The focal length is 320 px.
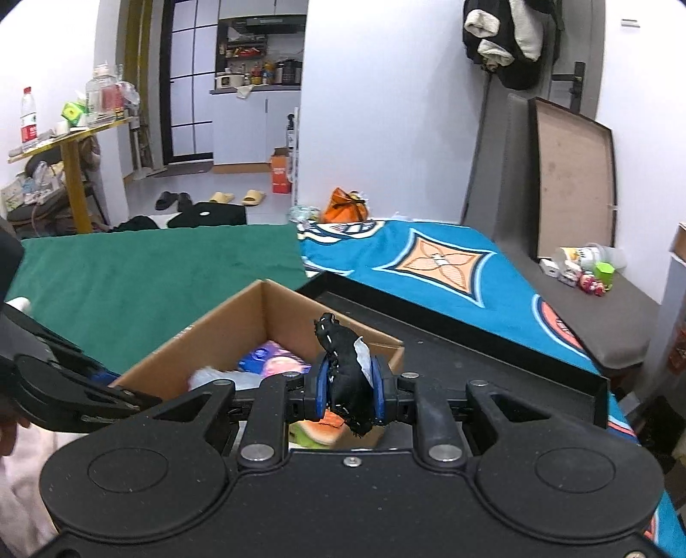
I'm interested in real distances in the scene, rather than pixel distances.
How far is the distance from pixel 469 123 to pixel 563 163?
3.055 feet

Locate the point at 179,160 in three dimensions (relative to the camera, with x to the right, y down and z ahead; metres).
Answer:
(-1.829, -1.289, 2.854)

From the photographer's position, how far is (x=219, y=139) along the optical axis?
2409 millimetres

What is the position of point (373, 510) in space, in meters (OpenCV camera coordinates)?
(0.003, 0.037, 0.042)

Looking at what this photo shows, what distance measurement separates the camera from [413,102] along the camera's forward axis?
1.367 metres

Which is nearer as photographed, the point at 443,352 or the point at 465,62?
the point at 443,352

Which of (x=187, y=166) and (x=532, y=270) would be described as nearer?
(x=532, y=270)

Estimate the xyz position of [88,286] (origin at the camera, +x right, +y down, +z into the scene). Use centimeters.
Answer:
(-48.2, 0.7, 43.6)

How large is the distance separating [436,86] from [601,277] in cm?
121.1

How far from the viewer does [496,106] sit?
4.212ft

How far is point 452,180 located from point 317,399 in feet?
5.665

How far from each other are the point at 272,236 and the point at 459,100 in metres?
1.318

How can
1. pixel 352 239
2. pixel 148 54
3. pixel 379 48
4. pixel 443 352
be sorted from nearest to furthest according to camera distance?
pixel 443 352 → pixel 352 239 → pixel 379 48 → pixel 148 54

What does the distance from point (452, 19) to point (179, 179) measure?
2.463 metres

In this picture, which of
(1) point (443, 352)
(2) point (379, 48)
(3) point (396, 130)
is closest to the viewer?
(1) point (443, 352)

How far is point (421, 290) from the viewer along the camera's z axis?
493 mm

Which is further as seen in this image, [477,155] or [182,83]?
[182,83]

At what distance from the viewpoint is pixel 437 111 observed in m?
1.402

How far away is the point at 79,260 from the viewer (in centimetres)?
49.9

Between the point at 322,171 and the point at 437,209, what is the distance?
0.663 m

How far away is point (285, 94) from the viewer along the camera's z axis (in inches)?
88.83

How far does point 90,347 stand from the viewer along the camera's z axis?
326mm

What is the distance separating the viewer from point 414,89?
1327 millimetres
